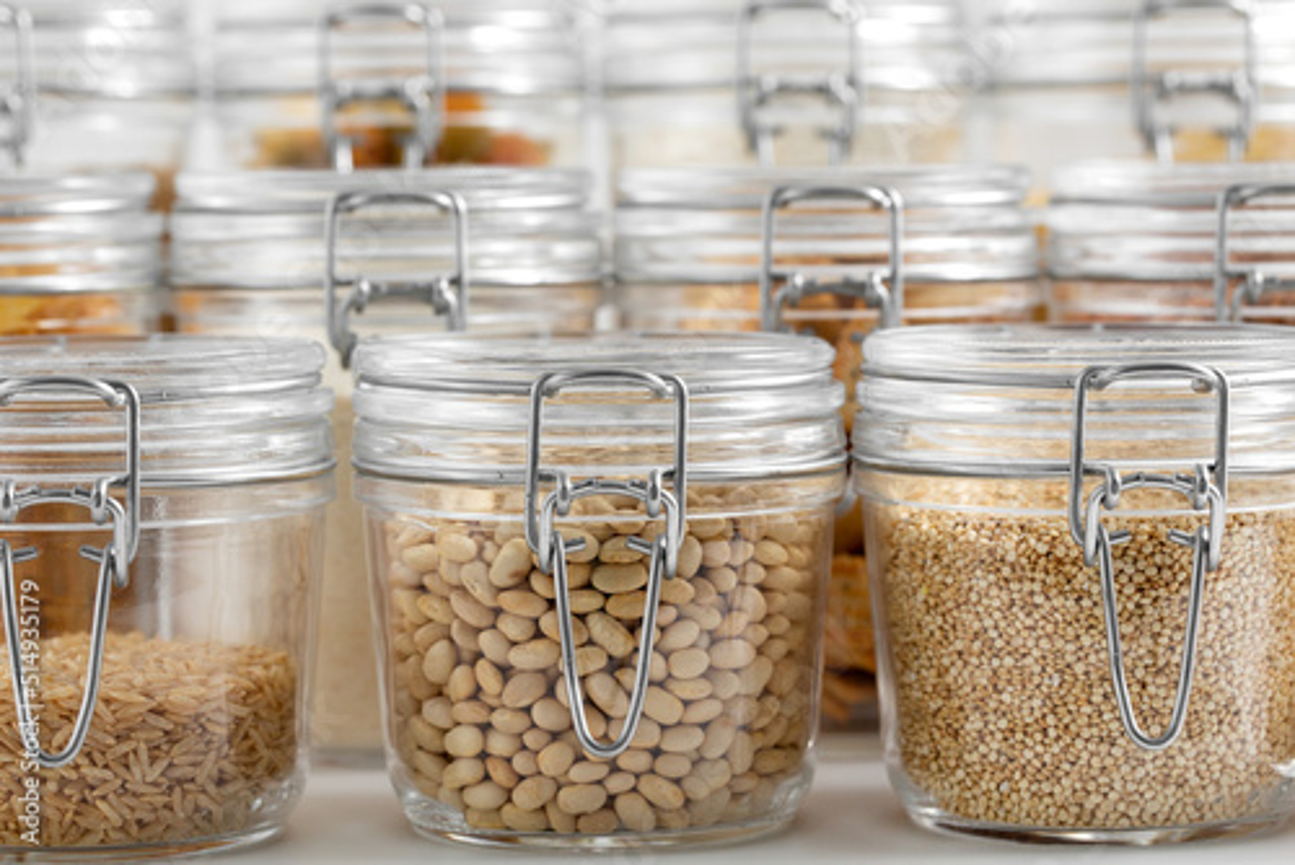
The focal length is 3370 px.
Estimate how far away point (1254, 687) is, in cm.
71.8
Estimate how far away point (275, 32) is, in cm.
89.6
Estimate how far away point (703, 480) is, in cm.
71.1
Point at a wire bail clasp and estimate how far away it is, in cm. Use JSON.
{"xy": [599, 485], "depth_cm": 69.9}
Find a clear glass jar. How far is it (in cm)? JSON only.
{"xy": [410, 257], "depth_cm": 81.0}
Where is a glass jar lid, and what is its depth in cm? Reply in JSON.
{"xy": [594, 418], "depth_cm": 70.7}
